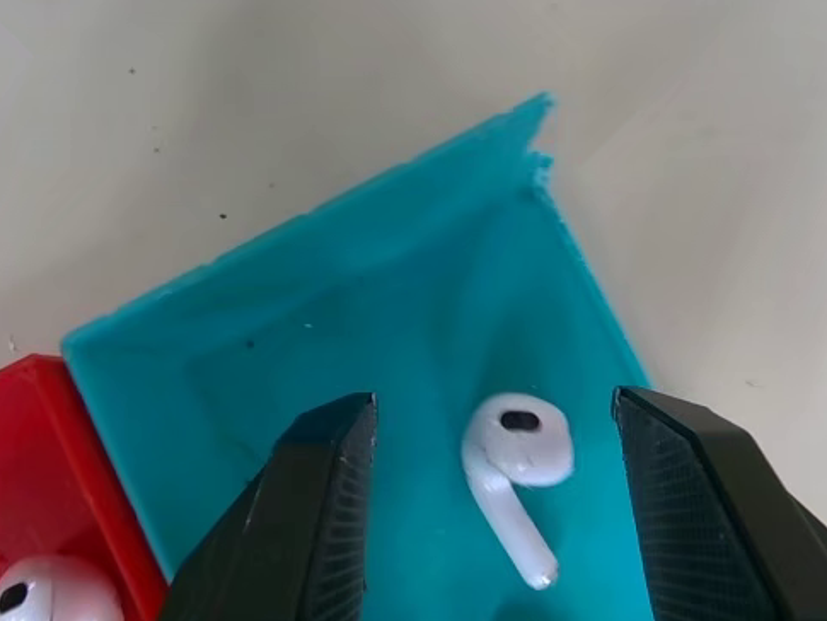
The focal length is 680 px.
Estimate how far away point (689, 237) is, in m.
0.129
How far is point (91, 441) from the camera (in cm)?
9.2
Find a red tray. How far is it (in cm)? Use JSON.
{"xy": [23, 485], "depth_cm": 11.7}
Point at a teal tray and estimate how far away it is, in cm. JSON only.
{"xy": [435, 289], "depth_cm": 12.0}
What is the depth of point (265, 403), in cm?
12.0
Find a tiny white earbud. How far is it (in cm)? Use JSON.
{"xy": [515, 442], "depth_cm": 10.8}
